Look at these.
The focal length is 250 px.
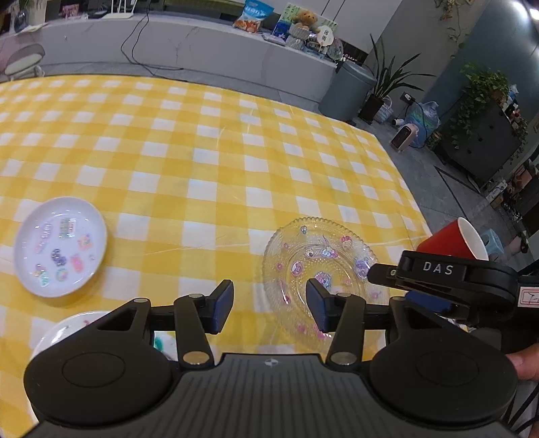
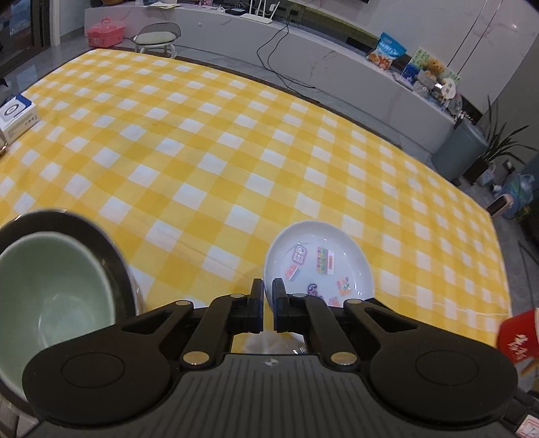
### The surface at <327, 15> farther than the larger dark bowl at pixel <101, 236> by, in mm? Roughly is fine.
Relative to the larger dark bowl at pixel <101, 236>, the surface at <327, 15> is further back by 1092 millimeters.

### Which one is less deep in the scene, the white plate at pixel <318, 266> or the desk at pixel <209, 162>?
In this photo, of the white plate at pixel <318, 266> and the desk at pixel <209, 162>, the one closer to the camera is the white plate.

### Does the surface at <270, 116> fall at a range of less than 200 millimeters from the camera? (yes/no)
No.

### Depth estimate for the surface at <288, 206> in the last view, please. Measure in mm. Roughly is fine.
The estimated depth of the surface at <288, 206> in the last view from the camera is 289 millimeters.

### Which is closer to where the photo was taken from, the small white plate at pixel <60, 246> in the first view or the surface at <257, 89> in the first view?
From the camera's viewpoint, the closer of the small white plate at pixel <60, 246> in the first view and the surface at <257, 89> in the first view is the small white plate at pixel <60, 246> in the first view.

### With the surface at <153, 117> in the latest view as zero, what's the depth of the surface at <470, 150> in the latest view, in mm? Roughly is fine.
Taking the surface at <153, 117> in the latest view as the reference, the surface at <470, 150> in the latest view is farther away by 833 millimeters.

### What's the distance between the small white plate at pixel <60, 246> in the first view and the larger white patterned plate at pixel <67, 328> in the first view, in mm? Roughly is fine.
From the small white plate at pixel <60, 246> in the first view to the larger white patterned plate at pixel <67, 328> in the first view it is 75 millimeters.

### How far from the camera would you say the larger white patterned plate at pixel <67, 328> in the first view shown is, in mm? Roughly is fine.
The larger white patterned plate at pixel <67, 328> in the first view shown is at a depth of 121 millimeters.

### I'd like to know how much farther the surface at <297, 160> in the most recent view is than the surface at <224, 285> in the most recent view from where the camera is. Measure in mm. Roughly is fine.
Along the viewing axis, the surface at <297, 160> in the most recent view lies beyond the surface at <224, 285> in the most recent view by 118 millimeters.

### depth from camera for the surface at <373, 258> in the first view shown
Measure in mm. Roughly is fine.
The z-distance from the camera to the surface at <373, 258> in the first view shown is 279 millimeters.

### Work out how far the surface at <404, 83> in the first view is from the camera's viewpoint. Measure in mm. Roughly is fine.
In camera coordinates, the surface at <404, 83> in the first view has a depth of 1441 millimeters.

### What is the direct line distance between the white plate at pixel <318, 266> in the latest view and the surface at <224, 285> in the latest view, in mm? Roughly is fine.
The surface at <224, 285> in the latest view lies at a distance from the white plate at pixel <318, 266> in the latest view of about 86 millimeters.

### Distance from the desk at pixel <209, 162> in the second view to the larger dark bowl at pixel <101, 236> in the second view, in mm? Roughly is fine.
The distance of the larger dark bowl at pixel <101, 236> in the second view from the desk at pixel <209, 162> in the second view is about 192 millimeters.

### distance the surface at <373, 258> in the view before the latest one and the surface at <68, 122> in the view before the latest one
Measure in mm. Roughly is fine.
A string stretched from the surface at <373, 258> in the view before the latest one to the surface at <68, 122> in the view before the latest one would measure 433 millimeters.

